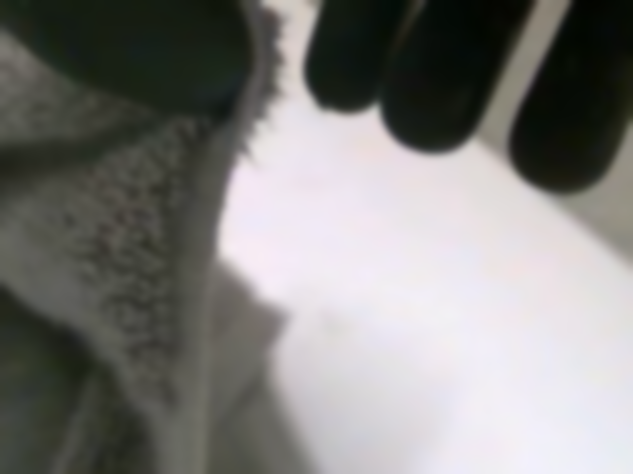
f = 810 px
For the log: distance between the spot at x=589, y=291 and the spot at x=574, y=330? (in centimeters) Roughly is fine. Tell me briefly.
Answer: I'd say 6 centimeters.
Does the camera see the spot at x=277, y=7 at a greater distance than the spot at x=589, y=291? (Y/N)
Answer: Y
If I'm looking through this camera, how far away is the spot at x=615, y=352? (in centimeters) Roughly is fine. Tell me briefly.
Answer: 55 centimeters from the camera.
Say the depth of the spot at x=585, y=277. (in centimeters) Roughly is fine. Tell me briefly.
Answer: Maybe 61 centimeters.
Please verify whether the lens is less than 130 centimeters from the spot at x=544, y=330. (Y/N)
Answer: Y
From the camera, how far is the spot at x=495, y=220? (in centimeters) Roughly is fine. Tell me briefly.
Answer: Around 60 centimeters.
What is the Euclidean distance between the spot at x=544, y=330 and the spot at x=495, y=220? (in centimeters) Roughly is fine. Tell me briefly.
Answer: It comes to 10 centimeters.
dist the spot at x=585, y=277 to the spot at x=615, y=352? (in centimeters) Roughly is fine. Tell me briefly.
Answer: About 7 centimeters.
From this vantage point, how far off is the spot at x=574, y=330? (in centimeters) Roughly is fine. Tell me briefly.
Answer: About 55 centimeters.
